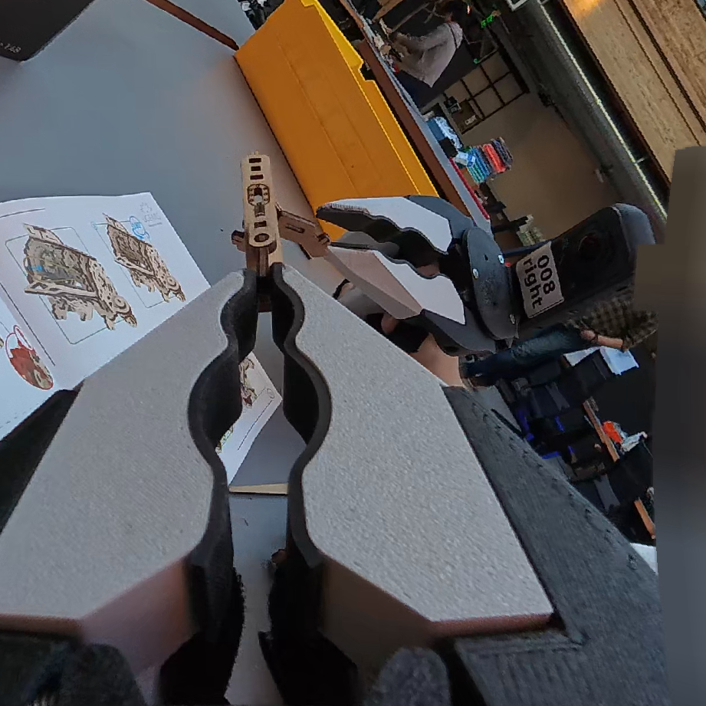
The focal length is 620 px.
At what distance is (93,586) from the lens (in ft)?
0.213

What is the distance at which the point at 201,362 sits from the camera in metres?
0.099

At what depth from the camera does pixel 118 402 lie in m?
0.089

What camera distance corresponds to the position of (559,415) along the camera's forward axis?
4943 millimetres

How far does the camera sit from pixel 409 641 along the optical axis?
6.6 cm

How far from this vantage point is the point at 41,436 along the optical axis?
0.082m

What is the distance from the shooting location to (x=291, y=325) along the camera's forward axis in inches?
4.53

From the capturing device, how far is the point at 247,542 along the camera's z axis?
0.877ft

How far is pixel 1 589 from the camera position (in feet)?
0.208
